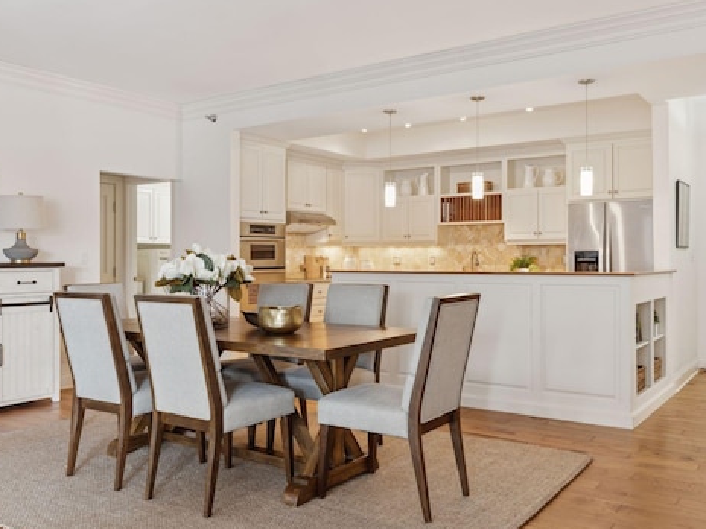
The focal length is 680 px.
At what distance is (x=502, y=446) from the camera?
12.8ft

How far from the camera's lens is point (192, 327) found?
2798mm

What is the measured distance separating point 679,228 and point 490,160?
2.43m

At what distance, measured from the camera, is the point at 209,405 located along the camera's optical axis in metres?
2.84

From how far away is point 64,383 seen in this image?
5.75 meters

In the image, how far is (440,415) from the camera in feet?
9.74

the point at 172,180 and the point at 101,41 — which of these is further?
the point at 172,180

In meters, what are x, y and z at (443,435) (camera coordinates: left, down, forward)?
(-0.54, 1.02, 4.11)

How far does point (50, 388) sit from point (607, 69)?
4572mm

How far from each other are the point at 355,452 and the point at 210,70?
11.4 ft

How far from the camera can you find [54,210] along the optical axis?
5.61m

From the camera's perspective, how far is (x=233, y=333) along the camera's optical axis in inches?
135

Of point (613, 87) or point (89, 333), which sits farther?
point (613, 87)

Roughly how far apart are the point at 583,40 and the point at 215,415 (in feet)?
11.3

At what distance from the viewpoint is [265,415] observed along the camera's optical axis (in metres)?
3.05

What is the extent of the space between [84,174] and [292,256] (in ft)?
9.08

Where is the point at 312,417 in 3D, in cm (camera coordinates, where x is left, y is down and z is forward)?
(27, 103, 463)

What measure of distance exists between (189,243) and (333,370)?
390 cm

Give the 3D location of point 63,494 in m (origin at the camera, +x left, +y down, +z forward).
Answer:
(1.32, 1.05, 3.10)

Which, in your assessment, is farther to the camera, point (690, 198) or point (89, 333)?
point (690, 198)

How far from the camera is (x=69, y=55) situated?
5.07 meters

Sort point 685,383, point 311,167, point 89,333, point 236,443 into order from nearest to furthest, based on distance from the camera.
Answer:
1. point 89,333
2. point 236,443
3. point 685,383
4. point 311,167

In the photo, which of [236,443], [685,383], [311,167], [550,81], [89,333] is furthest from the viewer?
[311,167]
